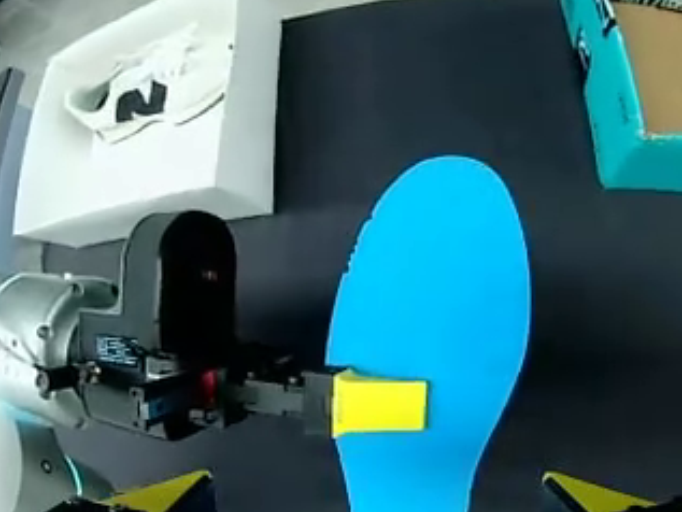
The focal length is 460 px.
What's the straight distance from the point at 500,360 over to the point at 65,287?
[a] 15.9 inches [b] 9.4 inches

b

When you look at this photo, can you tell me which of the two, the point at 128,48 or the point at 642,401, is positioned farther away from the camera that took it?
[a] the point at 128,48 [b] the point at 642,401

a

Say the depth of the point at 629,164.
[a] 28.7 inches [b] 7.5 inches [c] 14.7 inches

c

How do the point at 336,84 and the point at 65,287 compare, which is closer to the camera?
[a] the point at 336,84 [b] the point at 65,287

b

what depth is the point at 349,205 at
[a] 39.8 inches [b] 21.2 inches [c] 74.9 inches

b

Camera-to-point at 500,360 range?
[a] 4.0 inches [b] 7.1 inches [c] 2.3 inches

b

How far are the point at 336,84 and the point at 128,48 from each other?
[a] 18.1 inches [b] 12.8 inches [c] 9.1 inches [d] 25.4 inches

b

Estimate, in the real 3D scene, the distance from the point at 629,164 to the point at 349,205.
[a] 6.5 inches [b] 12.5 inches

b

